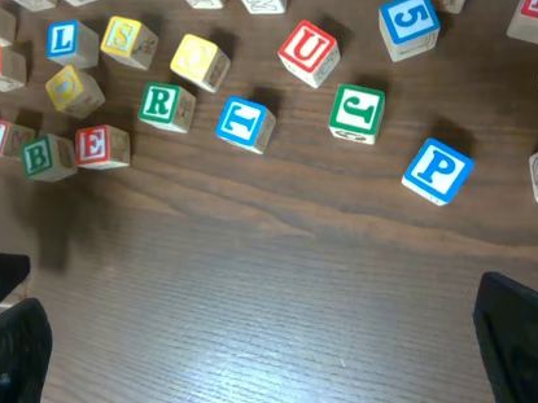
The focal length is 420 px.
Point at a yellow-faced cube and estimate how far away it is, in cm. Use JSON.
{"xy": [125, 42], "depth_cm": 33.3}
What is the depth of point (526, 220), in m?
0.26
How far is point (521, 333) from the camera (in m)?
0.08
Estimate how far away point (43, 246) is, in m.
0.37
